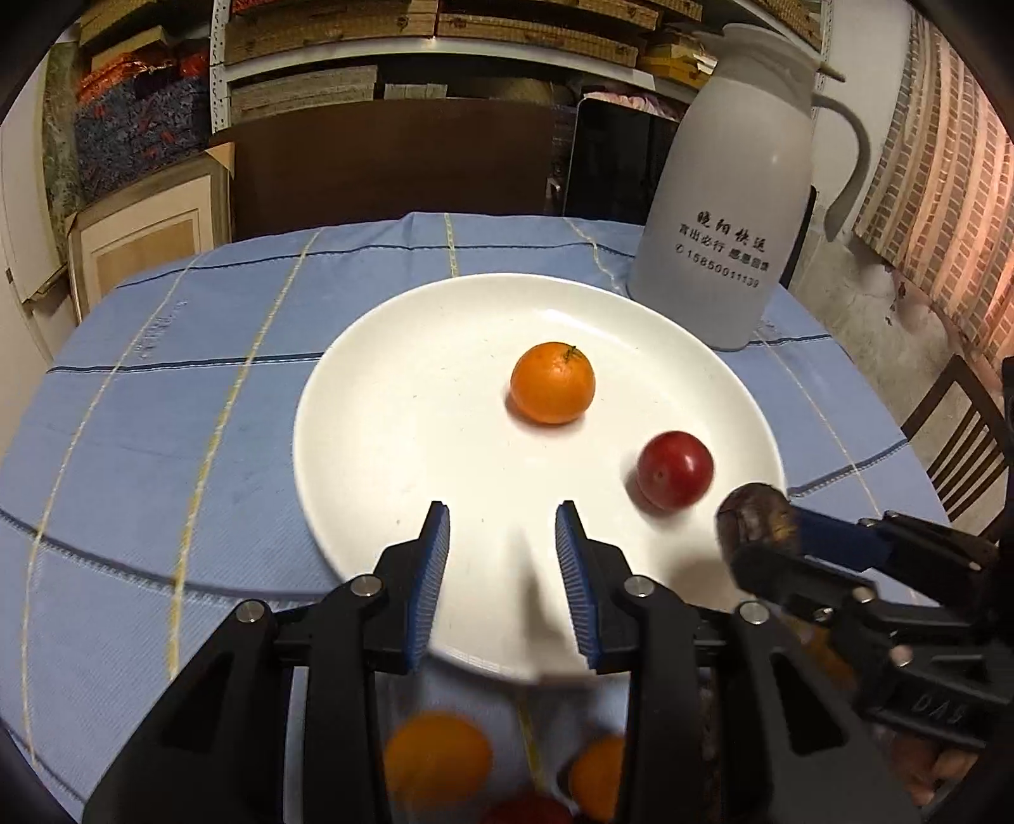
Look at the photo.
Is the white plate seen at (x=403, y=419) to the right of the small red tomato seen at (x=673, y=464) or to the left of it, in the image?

left

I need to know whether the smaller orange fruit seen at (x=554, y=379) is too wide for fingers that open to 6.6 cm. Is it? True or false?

False.

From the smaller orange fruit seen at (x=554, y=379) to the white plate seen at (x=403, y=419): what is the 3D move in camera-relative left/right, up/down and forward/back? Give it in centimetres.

left: 8.0, down: 2.0 and forward: 1.2

